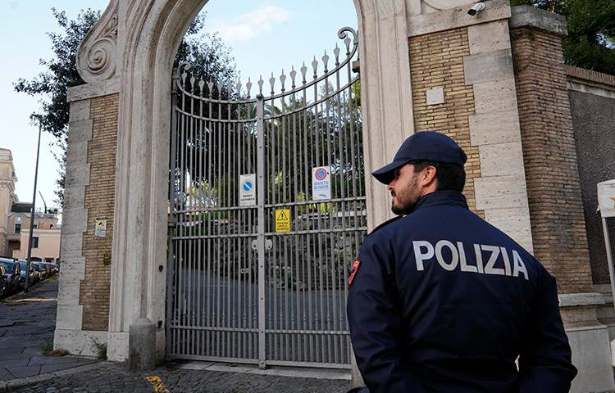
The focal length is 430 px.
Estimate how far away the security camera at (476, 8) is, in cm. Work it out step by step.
Opposite edges: (467, 14), (484, 3)
Real size ~ 26.2 cm
Size in pixels = sqrt((484 - 467)**2 + (14 - 3)**2) = 20 px
Depth = focal length * real size / size in pixels = 430 * 26.2 / 20 = 563.3 cm
